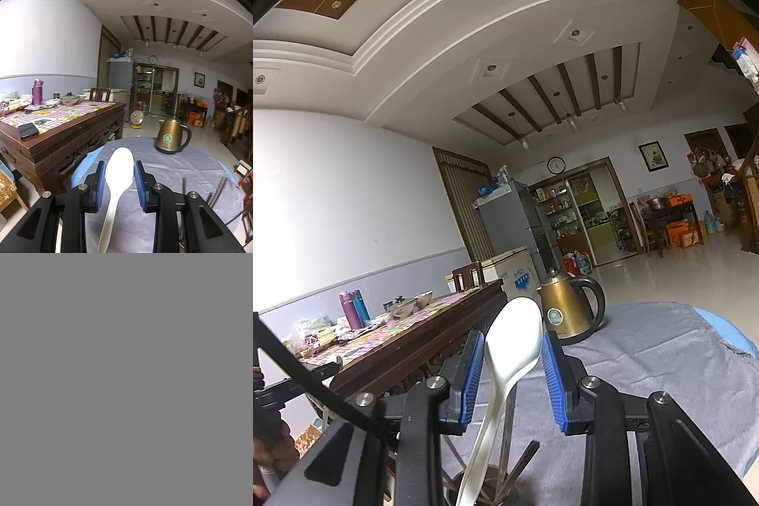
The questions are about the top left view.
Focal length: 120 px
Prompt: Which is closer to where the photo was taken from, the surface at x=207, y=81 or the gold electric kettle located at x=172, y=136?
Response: gold electric kettle located at x=172, y=136

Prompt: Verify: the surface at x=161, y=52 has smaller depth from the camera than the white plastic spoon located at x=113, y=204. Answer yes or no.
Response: No

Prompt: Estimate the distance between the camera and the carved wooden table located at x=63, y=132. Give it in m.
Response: 0.35

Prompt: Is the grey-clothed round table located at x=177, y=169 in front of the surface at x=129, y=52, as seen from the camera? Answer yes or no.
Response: Yes

